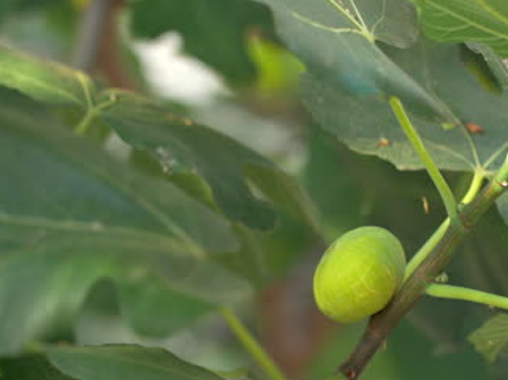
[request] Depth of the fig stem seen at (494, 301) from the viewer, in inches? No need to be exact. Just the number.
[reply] 21
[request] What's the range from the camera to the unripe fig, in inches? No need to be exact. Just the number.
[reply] 21
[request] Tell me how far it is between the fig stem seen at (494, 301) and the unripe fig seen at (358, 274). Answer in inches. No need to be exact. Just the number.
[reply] 2
